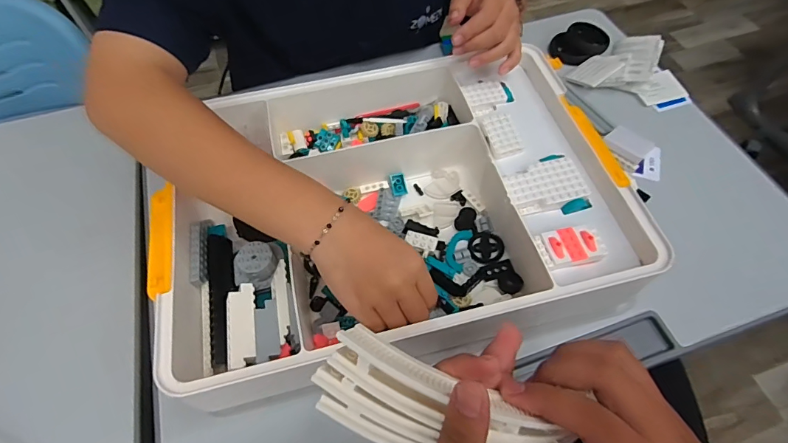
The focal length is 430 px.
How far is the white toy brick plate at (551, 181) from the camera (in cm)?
42.2
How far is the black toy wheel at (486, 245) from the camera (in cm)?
44.5
